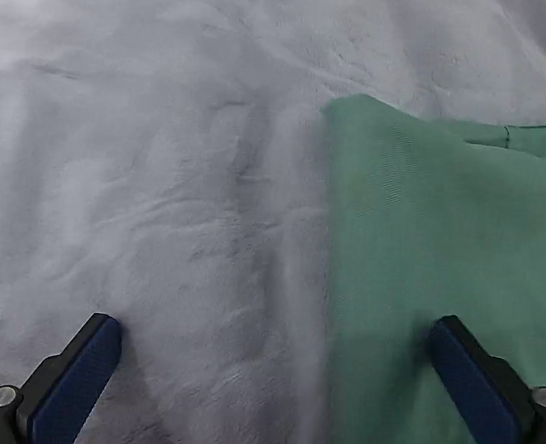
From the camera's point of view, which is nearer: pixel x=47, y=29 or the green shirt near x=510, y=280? green shirt near x=510, y=280
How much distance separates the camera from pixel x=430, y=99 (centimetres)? 14.3
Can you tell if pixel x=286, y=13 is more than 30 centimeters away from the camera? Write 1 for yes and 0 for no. 0
